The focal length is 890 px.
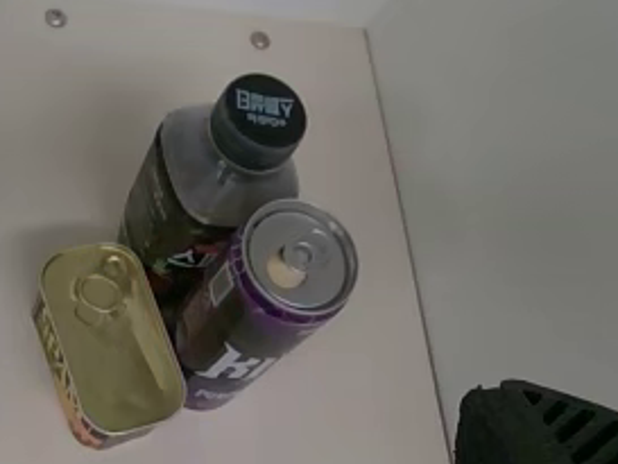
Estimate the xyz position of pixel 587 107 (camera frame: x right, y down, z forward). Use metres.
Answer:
(0.139, -0.061, 0.478)

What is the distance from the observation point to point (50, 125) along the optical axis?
53.8 centimetres

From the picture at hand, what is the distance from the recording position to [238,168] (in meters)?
0.404

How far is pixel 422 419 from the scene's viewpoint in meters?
0.556

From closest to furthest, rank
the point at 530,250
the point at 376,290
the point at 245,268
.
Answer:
1. the point at 245,268
2. the point at 530,250
3. the point at 376,290

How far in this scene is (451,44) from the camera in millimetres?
585

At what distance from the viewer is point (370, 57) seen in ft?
2.206

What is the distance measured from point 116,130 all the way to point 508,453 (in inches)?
19.19

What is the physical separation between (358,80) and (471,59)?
0.364 ft

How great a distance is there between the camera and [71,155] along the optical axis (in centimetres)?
53.5

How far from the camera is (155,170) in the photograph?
432 millimetres

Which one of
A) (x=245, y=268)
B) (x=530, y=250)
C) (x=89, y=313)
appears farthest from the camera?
(x=530, y=250)

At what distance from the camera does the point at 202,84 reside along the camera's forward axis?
1.964 ft

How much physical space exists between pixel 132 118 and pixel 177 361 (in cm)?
17.9

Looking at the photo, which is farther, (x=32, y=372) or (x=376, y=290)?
(x=376, y=290)

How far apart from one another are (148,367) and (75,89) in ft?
0.666

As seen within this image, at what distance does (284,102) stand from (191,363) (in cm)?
14.0

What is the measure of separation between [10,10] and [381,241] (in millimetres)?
280

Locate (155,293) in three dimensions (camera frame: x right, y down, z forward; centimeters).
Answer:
(-8.3, 3.3, 47.3)

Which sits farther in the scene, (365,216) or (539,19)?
(365,216)

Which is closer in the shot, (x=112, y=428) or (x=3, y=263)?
(x=112, y=428)

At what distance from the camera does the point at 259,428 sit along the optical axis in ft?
1.662

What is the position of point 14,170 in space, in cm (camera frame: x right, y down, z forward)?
(-17.2, -3.6, 51.5)
